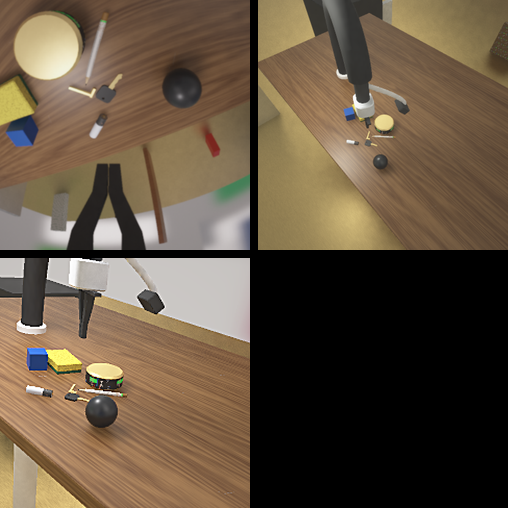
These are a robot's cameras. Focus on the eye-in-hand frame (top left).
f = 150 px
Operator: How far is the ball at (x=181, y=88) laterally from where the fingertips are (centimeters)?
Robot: 8 cm to the right.
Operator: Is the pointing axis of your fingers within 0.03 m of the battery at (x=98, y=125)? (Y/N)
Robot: N
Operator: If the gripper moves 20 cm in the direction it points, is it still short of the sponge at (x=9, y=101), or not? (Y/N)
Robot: N
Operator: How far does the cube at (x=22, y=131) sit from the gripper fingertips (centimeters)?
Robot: Roughly 17 cm.
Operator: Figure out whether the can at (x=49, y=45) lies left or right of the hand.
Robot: left
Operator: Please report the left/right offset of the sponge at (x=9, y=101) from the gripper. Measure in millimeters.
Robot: Just about 157 mm to the left.
